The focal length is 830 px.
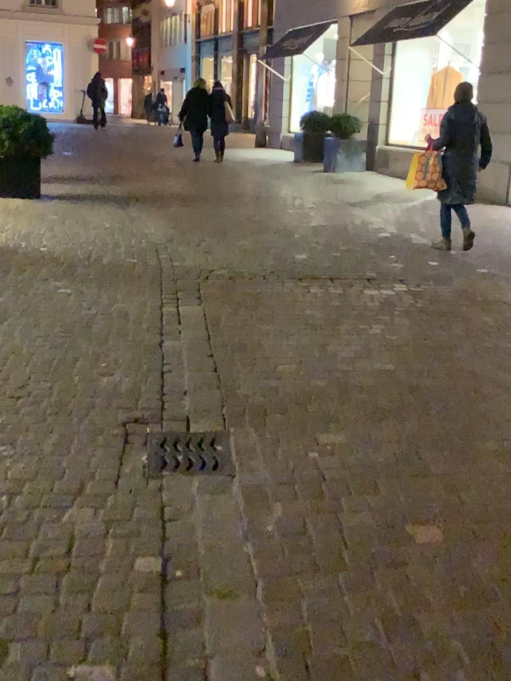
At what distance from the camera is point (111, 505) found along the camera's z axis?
110 inches

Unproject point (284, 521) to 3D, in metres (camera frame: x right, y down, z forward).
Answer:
(0.10, 0.59, 2.73)

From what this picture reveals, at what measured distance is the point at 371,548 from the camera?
256cm

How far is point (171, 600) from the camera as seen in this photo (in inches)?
90.7

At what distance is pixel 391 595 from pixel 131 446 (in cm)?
129

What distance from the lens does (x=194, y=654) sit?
2087 millimetres

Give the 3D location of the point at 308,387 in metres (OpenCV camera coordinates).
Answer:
(0.25, 0.22, 3.94)

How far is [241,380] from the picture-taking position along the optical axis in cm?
402

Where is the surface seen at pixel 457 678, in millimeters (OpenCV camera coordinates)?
(484, 808, 2008)

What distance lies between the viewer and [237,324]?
4.88 m

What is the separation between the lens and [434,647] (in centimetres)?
212

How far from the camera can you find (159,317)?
495 cm

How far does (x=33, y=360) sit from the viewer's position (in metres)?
4.09
